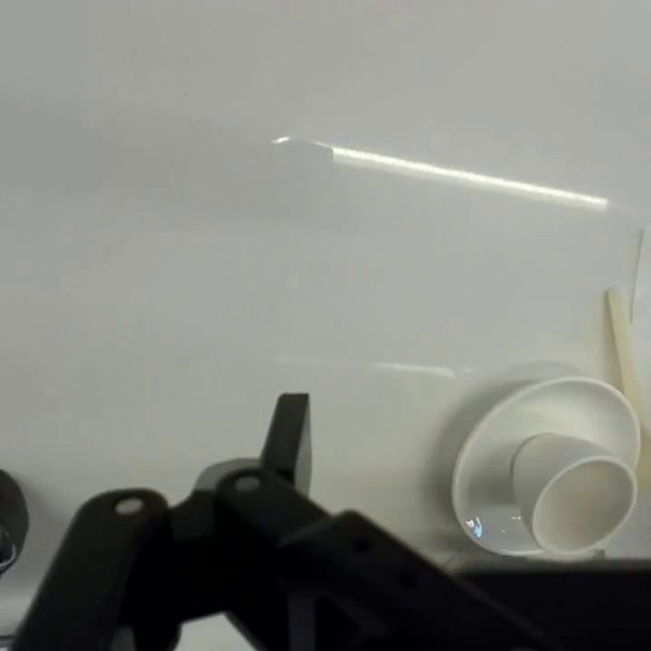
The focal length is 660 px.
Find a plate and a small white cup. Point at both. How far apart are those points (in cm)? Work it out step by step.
Plate: at (495, 479), depth ≈ 38.4 cm
Small white cup: at (571, 494), depth ≈ 34.5 cm
Gap across the image ≈ 3.2 cm
Depth gap = 38.4 - 34.5 = 3.9 cm
Straight-line distance = sqrt(gap across the image^2 + depth gap^2) = sqrt(3.2^2 + 3.9^2) = 5.0 cm
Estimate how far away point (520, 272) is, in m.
0.35
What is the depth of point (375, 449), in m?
0.36
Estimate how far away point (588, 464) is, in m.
0.34
